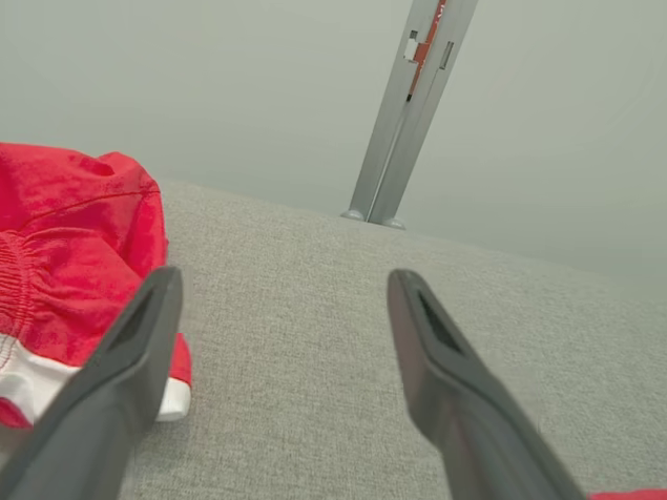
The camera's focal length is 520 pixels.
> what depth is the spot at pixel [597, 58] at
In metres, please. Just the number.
0.71
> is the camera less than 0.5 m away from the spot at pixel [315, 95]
No.
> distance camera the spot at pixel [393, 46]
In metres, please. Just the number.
0.69
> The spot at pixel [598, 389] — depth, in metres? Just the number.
0.33
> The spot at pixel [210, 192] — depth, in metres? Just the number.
0.45
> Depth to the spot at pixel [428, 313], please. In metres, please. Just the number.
0.10
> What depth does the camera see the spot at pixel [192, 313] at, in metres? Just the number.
0.29
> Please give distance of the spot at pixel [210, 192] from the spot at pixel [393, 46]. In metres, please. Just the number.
0.37
